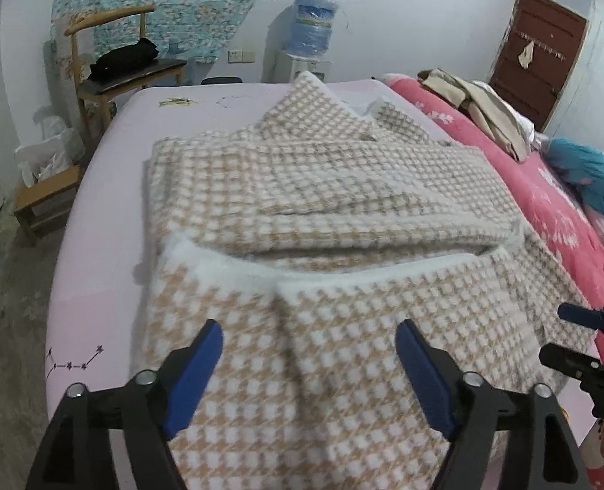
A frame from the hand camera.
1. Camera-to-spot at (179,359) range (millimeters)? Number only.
76
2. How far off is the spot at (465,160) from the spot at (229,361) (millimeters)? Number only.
361
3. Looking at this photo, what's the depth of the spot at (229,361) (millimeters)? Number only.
131
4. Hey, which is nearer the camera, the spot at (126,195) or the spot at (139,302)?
spot at (139,302)
